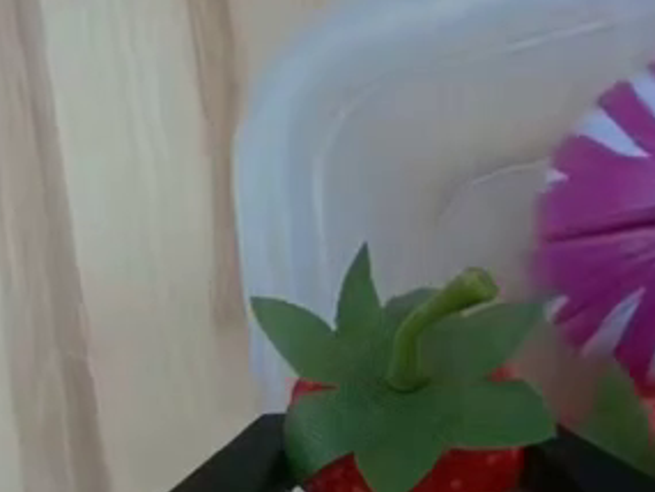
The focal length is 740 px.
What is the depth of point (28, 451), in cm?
18.4
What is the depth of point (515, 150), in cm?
15.2
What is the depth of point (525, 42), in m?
0.151
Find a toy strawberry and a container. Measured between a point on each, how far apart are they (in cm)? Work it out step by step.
Toy strawberry: at (417, 417), depth ≈ 8.6 cm
Container: at (417, 106), depth ≈ 15.7 cm
Offset in the image plane ≈ 5.7 cm
Depth offset = 15.7 - 8.6 = 7.1 cm
Distance = √(offset in the image plane² + depth offset²) = √(5.7² + 7.1²) = 9.1 cm
